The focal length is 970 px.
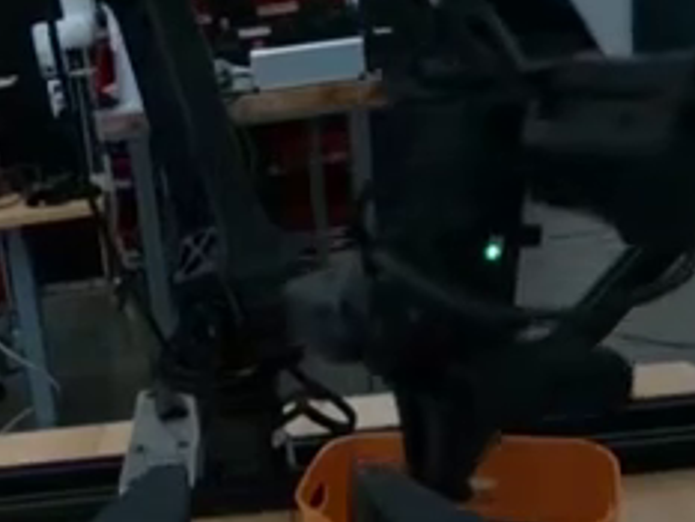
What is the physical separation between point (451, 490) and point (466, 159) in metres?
0.165

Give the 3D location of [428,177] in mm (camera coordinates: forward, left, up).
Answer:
(434, -32, 35)

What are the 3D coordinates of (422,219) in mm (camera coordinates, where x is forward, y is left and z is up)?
(437, -30, 18)

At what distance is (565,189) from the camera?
43.4cm

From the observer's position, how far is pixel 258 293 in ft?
1.878

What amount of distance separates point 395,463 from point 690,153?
0.782 ft

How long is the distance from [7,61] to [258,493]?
3.191m

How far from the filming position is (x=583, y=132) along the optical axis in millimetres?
425

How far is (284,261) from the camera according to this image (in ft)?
1.916

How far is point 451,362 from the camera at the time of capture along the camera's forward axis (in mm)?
443

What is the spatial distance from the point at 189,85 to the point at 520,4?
8.51 inches

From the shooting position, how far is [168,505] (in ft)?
0.289

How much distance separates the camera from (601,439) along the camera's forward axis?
65.5cm

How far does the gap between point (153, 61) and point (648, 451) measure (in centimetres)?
39.2

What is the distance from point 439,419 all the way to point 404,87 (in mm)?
151

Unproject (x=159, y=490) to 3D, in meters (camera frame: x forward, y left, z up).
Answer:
(0.092, 0.018, -0.023)

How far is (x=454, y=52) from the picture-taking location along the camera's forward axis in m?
0.432

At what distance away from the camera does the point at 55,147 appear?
11.289ft
